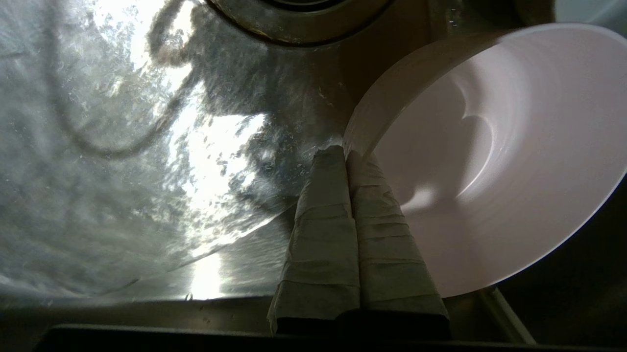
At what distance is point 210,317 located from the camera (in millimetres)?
273

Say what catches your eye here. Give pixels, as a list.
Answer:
- pink bowl (490, 162)
- pale bowl (590, 11)

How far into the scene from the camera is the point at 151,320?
0.268 m
